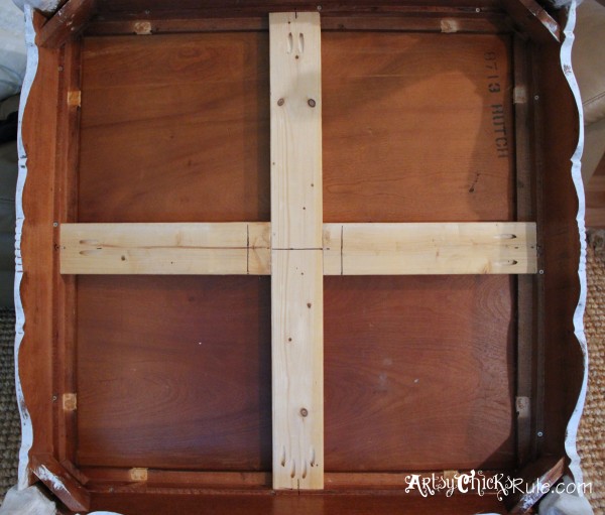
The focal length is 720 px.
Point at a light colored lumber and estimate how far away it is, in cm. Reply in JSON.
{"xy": [297, 254], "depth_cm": 126.4}
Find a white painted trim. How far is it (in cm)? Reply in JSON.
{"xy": [19, 263], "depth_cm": 121.4}
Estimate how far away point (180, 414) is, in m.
1.302
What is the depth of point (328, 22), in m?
1.300
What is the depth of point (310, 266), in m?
1.265
